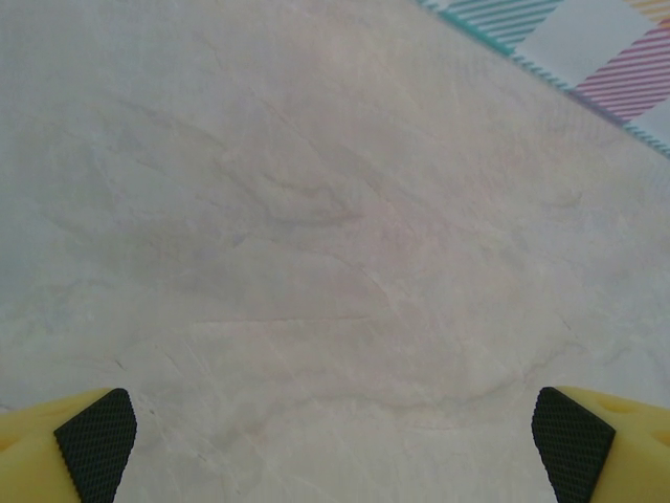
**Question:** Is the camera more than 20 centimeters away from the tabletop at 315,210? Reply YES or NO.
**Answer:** YES

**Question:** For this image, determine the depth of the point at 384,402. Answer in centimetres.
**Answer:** 24 centimeters

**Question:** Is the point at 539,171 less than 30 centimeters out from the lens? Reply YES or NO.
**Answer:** NO

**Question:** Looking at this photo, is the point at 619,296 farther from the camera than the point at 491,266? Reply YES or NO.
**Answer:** YES

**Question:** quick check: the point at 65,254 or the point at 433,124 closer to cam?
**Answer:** the point at 65,254

